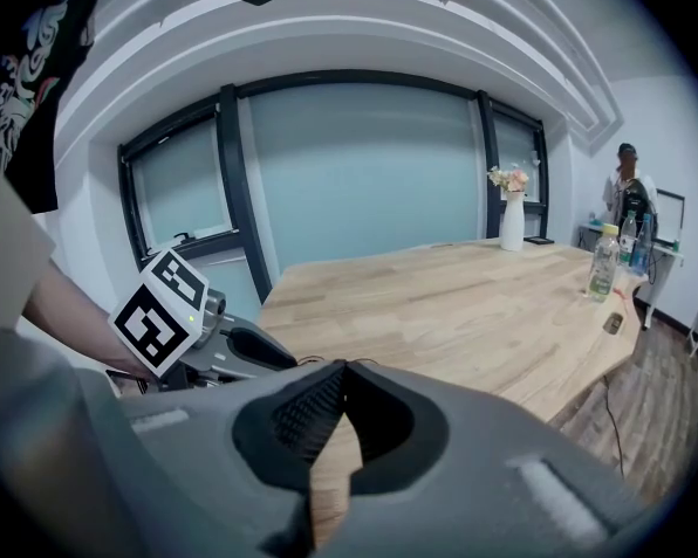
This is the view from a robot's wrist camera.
Prompt: Distance from the point at <280, 325> to the point at <377, 241> (millimeters)?
Response: 924

Prompt: Is the point at <333, 324> or the point at <183, 351> the nearer one?
Response: point at <183, 351>

Prompt: How far does the point at <258, 387> lie from the point of view of this shot (millimeters)?
Response: 62

Prompt: How much distance separates the camera from the point at <377, 241> (millimeters)?
Response: 1135

Prompt: Given the point at <280, 325> and the point at <350, 164>, return the one closer to the camera.
Response: point at <280, 325>

